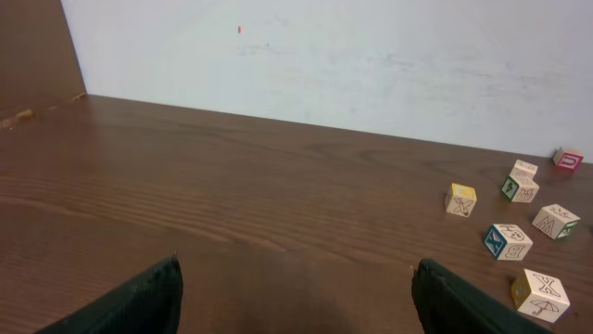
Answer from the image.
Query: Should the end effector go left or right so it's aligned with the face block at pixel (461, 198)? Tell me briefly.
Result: Right, as far as I can tell.
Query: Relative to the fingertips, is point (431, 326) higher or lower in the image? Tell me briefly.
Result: In the image, point (431, 326) appears lower than the fingertips.
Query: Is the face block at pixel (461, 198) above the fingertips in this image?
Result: Yes.
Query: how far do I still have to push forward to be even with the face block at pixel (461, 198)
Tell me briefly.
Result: 26.7 centimetres or so.
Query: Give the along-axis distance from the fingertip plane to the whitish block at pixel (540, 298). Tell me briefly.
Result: Around 11.7 centimetres forward.
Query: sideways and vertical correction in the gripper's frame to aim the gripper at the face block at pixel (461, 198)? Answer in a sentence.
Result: To center the face block at pixel (461, 198) on the tool axis, the gripper moves 21.5 centimetres to the right and 13.7 centimetres down.
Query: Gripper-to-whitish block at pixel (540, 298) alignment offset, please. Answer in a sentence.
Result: That's 21.6 centimetres to the right and 14.9 centimetres down.
